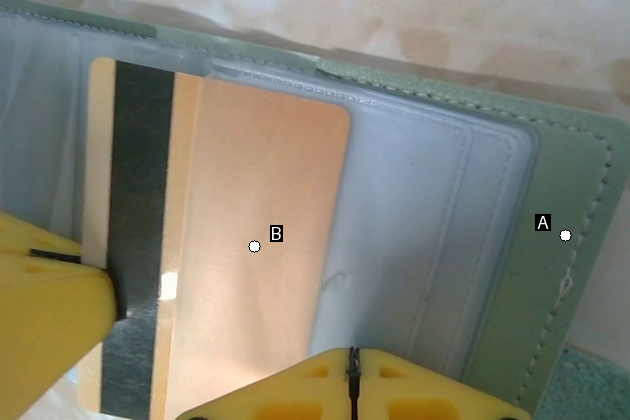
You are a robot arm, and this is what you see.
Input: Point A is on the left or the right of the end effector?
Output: right
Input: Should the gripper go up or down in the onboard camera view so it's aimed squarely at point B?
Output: up
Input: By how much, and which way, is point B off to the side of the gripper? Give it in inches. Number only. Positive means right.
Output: -0.8
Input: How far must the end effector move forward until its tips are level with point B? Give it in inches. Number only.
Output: 0.4
